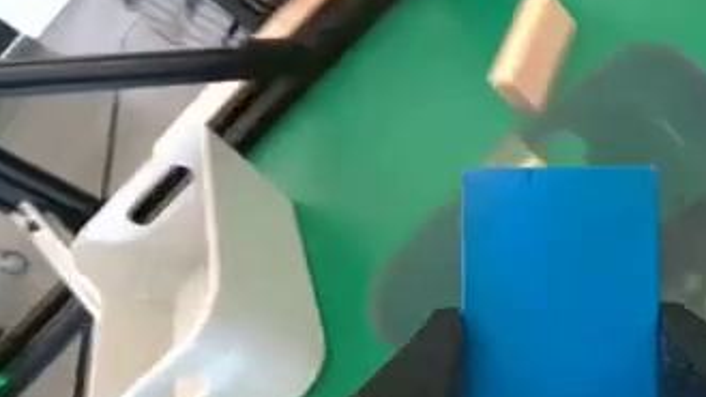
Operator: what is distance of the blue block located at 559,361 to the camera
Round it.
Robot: 9 cm
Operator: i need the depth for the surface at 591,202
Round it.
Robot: 10 cm
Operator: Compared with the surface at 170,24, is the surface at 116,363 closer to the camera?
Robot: Yes
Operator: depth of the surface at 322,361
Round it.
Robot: 38 cm
